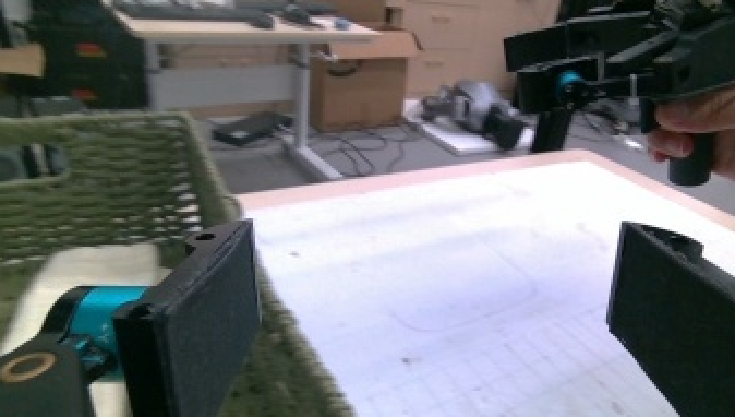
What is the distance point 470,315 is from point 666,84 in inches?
8.87

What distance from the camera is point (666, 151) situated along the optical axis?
0.28 metres

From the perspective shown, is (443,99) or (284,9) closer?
(284,9)

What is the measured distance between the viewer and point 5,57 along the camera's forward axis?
226.6 cm

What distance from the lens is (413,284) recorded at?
41.0cm

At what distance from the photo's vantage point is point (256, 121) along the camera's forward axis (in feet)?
8.21

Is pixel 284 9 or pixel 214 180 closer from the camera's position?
pixel 214 180

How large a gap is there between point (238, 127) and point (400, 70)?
3.050 feet

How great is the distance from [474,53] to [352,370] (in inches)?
124.68

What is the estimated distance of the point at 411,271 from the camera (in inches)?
16.74

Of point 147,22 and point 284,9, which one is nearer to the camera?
point 147,22

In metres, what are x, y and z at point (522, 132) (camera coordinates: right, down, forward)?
(0.837, -0.411, 2.528)

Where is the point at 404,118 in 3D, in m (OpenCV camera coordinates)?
(0.224, -0.532, 2.832)

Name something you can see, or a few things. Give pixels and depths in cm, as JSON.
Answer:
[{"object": "cloth", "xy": [57, 280], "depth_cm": 35.3}]

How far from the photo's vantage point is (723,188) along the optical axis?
2475 millimetres

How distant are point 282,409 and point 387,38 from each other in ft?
8.05

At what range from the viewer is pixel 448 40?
119.52 inches

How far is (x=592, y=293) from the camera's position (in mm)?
419
